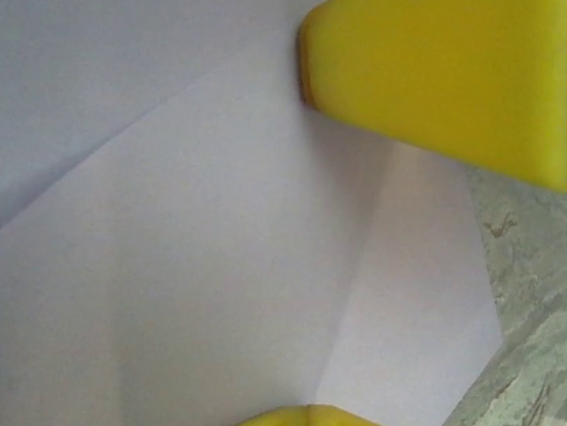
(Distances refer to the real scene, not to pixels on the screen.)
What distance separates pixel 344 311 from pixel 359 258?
10 mm

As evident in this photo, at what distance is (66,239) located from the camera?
0.065 m

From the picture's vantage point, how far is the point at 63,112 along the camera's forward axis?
0.063m

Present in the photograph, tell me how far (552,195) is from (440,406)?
70mm

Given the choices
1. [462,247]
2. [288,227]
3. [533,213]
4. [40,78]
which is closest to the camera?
[40,78]

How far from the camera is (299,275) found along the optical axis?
3.57 inches

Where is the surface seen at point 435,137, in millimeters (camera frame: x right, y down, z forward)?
(20, -10, 69)

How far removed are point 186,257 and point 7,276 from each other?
23 millimetres

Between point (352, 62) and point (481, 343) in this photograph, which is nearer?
point (352, 62)

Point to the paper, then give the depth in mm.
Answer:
[209, 250], 79 mm

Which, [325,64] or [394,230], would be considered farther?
[394,230]

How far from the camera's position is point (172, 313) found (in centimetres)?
7.6

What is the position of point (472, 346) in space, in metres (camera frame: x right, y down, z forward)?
(0.047, 0.033, 0.132)

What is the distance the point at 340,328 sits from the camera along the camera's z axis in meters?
0.099

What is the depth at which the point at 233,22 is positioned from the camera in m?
0.077

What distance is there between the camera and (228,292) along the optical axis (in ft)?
0.267

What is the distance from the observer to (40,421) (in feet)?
0.214

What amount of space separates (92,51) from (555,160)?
5.6 centimetres
